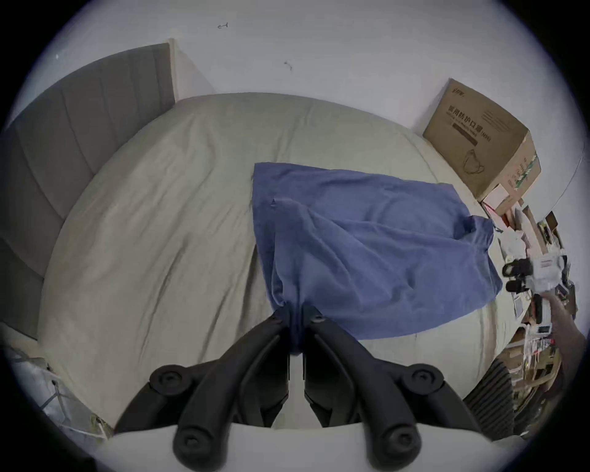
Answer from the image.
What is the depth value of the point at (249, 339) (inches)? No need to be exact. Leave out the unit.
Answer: 3
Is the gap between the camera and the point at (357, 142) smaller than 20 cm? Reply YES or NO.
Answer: NO
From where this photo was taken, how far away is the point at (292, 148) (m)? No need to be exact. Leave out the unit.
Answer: 0.37
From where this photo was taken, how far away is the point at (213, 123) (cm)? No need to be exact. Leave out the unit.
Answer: 41
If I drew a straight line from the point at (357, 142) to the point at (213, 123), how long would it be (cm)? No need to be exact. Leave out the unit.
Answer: 44
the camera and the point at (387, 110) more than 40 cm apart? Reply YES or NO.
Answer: YES
